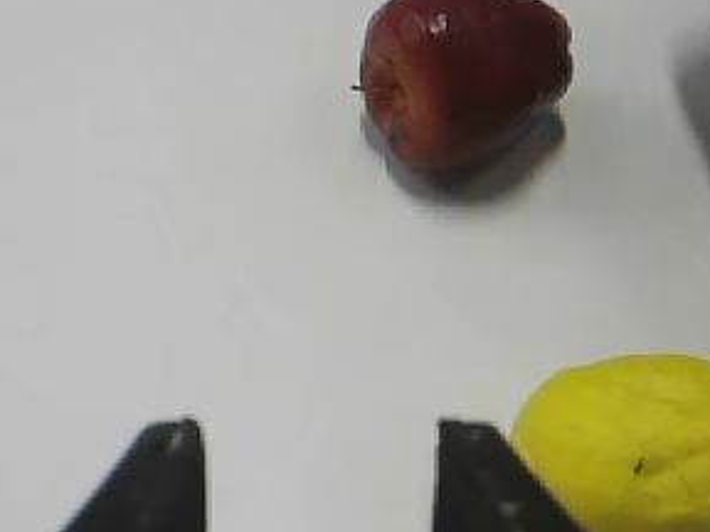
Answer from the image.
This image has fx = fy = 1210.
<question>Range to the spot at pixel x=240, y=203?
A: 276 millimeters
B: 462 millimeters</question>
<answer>B</answer>
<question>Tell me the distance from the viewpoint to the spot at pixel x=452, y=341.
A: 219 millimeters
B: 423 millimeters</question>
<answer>B</answer>
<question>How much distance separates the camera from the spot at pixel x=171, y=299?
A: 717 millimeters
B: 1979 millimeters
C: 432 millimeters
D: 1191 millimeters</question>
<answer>C</answer>
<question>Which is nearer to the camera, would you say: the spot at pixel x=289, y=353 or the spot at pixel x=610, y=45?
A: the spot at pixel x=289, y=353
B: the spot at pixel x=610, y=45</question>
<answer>A</answer>
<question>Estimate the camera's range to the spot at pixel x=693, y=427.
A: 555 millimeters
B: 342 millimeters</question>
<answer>B</answer>
